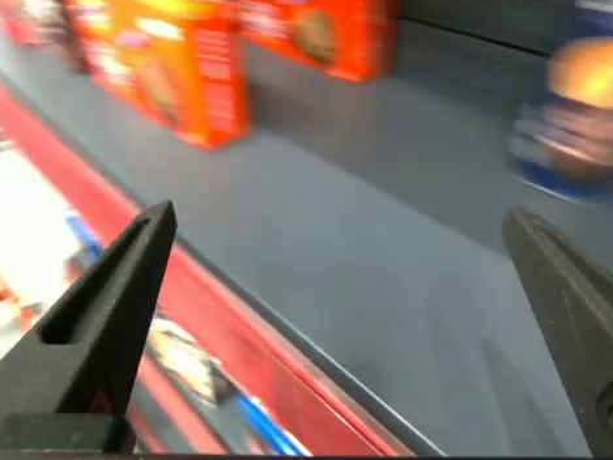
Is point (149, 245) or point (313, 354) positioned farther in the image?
point (313, 354)

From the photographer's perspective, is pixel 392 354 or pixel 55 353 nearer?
pixel 55 353

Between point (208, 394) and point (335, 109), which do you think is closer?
point (335, 109)

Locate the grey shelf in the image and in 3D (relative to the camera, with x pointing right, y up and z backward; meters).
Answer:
(367,268), at (0.039, -0.024, -0.270)

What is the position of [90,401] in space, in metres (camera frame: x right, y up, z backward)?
(-0.038, -0.031, -0.076)

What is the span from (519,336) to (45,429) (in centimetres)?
23.9

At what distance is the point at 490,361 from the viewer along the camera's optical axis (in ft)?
0.749

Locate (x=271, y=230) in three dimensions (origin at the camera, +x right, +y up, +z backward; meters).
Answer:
(-0.024, 0.000, -0.292)

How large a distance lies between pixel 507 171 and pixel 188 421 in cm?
54.1

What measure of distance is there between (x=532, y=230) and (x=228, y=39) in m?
0.284

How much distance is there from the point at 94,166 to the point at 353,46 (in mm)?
267

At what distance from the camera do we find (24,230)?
1436 millimetres

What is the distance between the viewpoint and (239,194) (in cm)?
31.7

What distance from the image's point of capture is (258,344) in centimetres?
24.9

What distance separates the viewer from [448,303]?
25.3 cm

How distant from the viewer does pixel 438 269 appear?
0.270 metres

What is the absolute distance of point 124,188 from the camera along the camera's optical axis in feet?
1.076

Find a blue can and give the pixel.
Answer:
(596,113)

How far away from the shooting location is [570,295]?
3.64 inches
